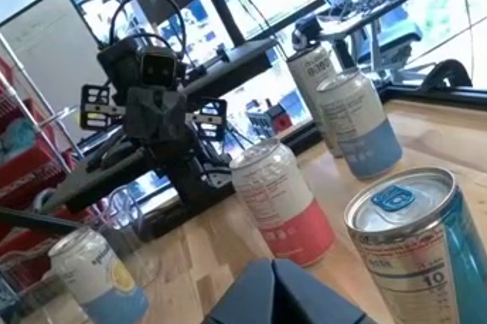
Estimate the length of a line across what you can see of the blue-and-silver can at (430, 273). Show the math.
Physical span ≈ 4.9 cm
Opposite edges: (381, 293), (485, 252)
Apparent span = √((485 − 381)² + (293 − 252)²) = 112 px
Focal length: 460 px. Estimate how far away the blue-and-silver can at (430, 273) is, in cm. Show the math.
Distance from the camera = focal length × physical span ÷ apparent span = 460 × 4.9 ÷ 112 = 20.1 cm
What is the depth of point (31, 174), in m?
2.329
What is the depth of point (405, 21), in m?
3.065
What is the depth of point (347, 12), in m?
2.638
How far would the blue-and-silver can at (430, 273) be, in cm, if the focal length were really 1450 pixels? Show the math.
Distance from the camera = focal length × physical span ÷ apparent span = 1450 × 4.9 ÷ 112 = 63.4 cm
